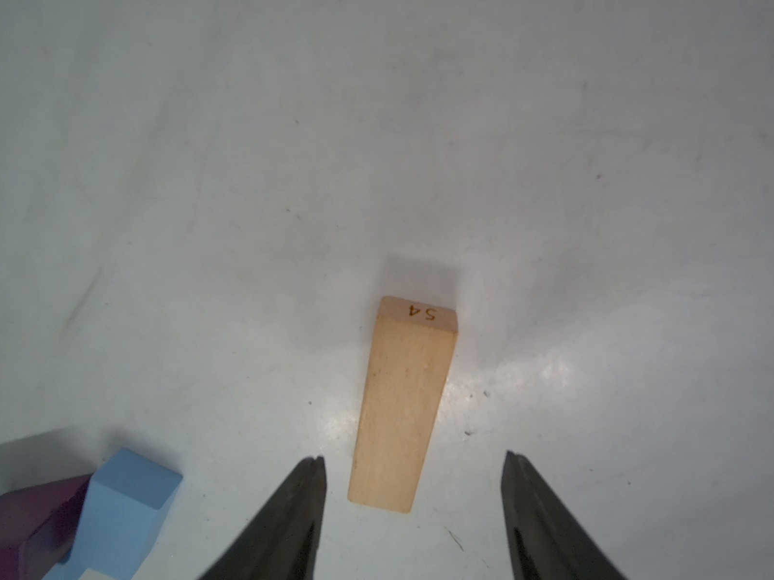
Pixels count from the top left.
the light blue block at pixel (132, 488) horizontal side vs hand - Left.
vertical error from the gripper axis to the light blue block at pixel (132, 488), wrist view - Down: 3.9 cm.
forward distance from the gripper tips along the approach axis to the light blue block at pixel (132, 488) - 2.1 cm.
